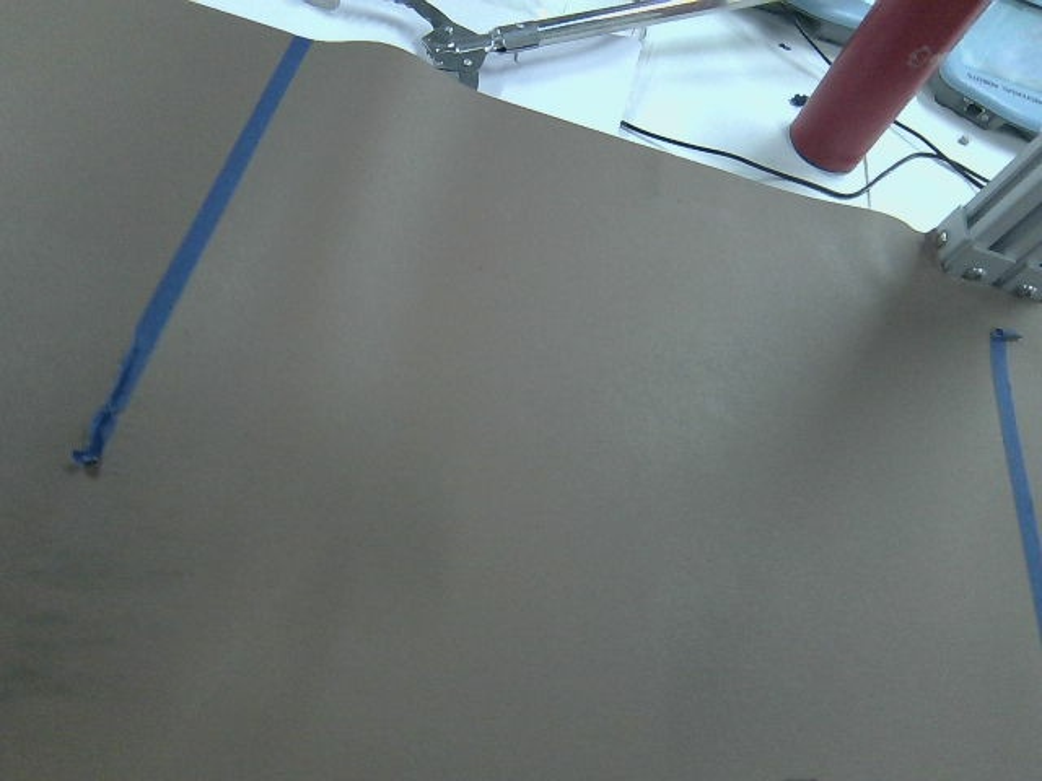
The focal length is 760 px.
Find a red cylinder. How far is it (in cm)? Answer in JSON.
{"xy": [906, 36], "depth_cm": 51.7}
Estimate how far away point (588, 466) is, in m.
0.319
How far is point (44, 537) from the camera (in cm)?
25.8
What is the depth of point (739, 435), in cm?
34.4
